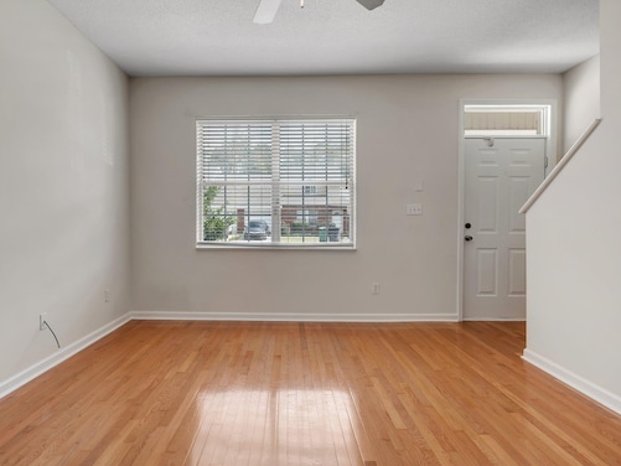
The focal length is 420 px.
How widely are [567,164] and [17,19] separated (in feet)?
12.2

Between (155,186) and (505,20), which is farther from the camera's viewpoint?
(155,186)

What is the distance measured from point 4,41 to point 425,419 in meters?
3.32

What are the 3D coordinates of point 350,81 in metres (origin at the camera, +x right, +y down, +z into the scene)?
(0.42, -1.63, 4.52)

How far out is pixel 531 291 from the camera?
3249mm

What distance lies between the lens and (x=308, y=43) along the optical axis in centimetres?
372

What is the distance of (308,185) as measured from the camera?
4585 mm

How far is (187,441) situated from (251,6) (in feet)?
9.53

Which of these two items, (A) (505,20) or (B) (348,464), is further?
(A) (505,20)

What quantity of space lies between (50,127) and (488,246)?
14.1 ft

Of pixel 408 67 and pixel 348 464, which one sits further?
pixel 408 67

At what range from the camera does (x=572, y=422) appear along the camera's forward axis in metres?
2.25

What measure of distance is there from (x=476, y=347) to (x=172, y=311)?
3054 millimetres

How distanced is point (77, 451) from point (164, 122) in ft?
11.5

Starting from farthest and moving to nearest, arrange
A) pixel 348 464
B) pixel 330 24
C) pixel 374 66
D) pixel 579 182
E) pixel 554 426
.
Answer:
pixel 374 66 > pixel 330 24 > pixel 579 182 > pixel 554 426 > pixel 348 464

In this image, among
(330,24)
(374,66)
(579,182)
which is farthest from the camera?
(374,66)

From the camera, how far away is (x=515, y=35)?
3.67 meters

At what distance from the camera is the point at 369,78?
453 cm

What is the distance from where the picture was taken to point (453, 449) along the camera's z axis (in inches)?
75.8

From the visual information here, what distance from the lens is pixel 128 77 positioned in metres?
4.42

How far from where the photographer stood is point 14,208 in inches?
101

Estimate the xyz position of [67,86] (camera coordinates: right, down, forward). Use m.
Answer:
(-1.93, -1.16, 3.21)

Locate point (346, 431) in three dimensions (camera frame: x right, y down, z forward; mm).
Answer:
(175, 989, 2061)
